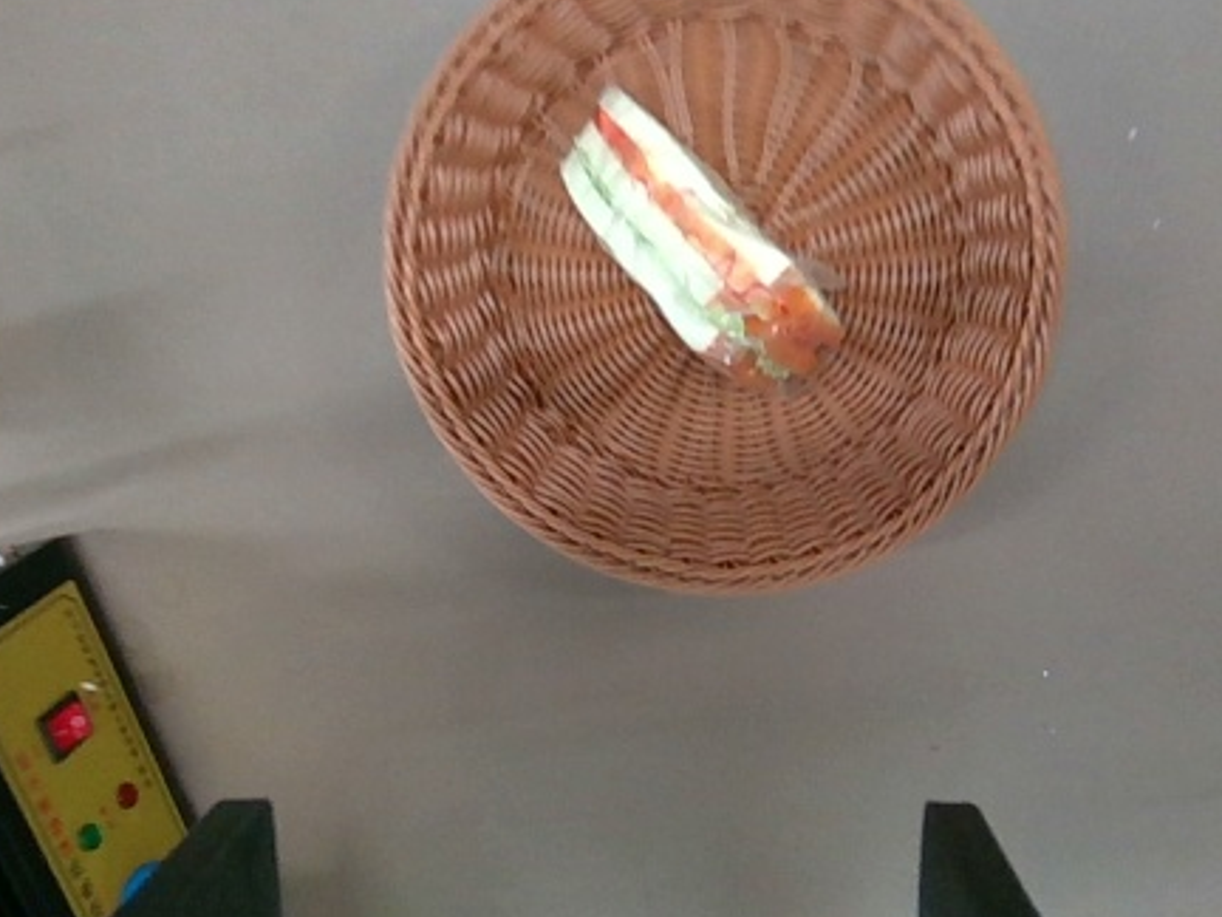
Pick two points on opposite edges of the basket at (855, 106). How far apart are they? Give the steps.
Actual size ≈ 29.0 cm
Edges: (388, 250), (1062, 250)
Size in the image = 1062 - 388 = 674 px
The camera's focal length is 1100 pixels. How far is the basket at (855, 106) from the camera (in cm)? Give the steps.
Depth = focal length · actual size / size in the image = 1100 · 29.0 / 674 = 47.3 cm
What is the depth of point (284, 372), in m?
0.56
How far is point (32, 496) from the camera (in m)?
0.59
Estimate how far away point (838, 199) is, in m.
0.50
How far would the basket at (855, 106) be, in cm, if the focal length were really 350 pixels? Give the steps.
Depth = focal length · actual size / size in the image = 350 · 29.0 / 674 = 15.1 cm
